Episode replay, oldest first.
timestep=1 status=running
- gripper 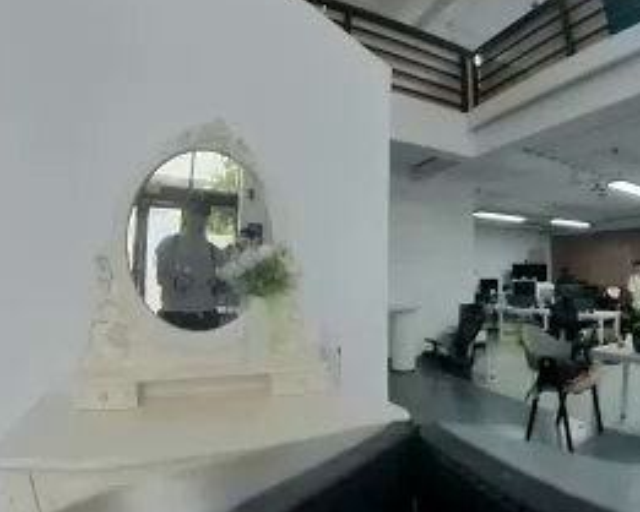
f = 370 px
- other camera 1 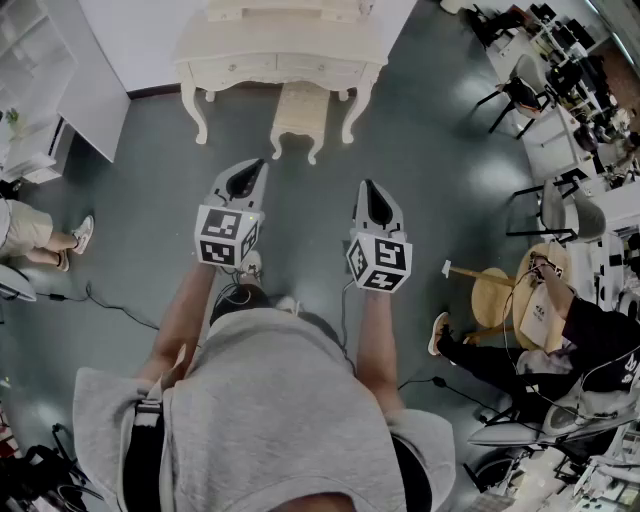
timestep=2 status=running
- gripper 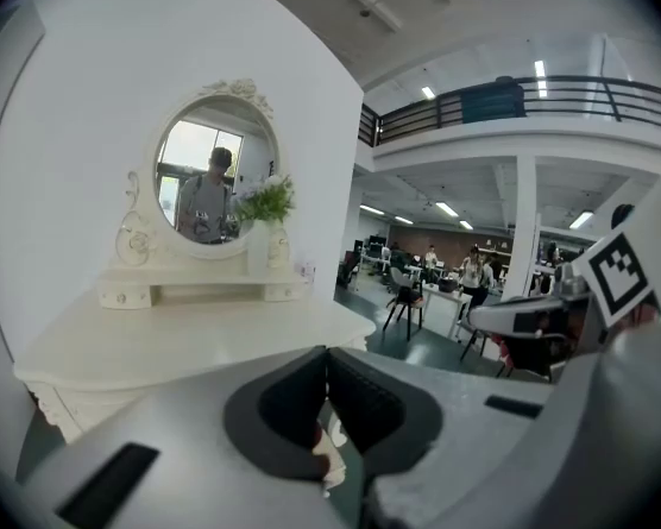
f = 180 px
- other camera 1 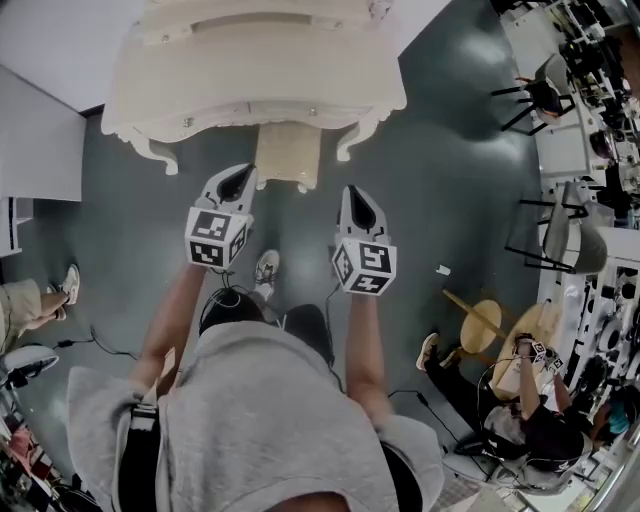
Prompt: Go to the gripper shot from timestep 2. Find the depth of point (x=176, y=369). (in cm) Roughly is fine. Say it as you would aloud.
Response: twenty-four centimetres

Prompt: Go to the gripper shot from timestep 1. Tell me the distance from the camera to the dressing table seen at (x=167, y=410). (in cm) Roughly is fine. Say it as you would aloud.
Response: one hundred one centimetres

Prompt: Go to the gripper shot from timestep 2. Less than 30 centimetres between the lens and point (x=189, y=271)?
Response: no

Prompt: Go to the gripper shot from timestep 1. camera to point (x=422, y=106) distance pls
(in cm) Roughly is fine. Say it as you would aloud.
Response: three hundred twenty-four centimetres

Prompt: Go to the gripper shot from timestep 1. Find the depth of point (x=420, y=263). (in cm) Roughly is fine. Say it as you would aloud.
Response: four hundred forty-six centimetres

